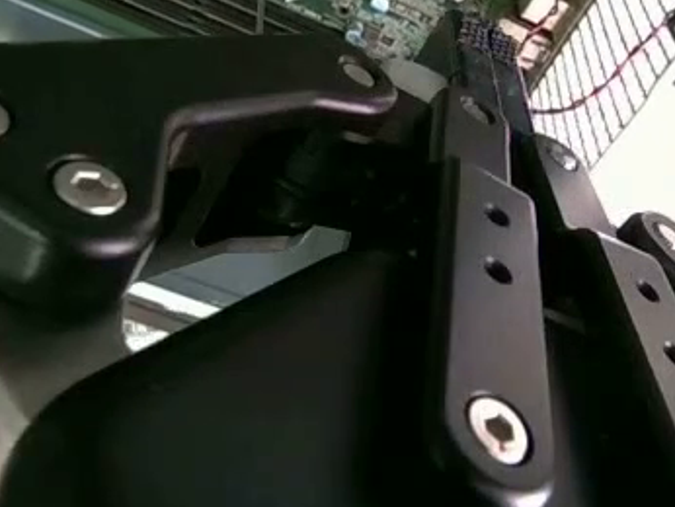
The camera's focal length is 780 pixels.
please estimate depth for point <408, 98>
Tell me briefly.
Approximately 130 millimeters.
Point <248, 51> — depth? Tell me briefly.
Around 109 millimeters.
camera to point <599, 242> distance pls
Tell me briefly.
Depth: 106 millimeters.
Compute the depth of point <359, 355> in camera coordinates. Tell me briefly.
Close to 81 millimeters.
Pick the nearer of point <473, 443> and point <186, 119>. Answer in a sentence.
The closer one is point <473, 443>.
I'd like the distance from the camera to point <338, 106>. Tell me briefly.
110 millimeters or so.
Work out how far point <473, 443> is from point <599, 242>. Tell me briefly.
Roughly 50 millimeters.
